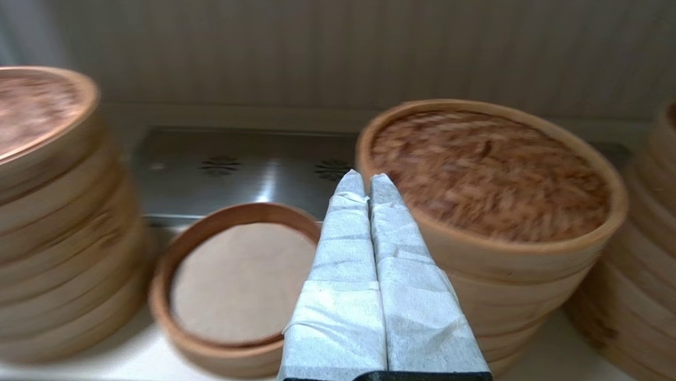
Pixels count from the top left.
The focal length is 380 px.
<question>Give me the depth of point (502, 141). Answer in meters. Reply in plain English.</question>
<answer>The z-distance from the camera to point (502, 141) is 0.442 meters.</answer>
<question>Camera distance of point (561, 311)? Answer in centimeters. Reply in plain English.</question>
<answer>The estimated depth of point (561, 311) from the camera is 56.9 centimeters.</answer>
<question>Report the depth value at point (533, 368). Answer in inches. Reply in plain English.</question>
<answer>Point (533, 368) is at a depth of 19.8 inches.</answer>
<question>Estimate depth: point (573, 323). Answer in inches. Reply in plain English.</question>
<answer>The range from the camera to point (573, 323) is 21.9 inches.</answer>
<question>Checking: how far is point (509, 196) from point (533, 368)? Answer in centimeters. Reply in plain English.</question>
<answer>The distance of point (509, 196) from point (533, 368) is about 28.2 centimeters.</answer>
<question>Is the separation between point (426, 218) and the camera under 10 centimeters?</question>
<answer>No</answer>
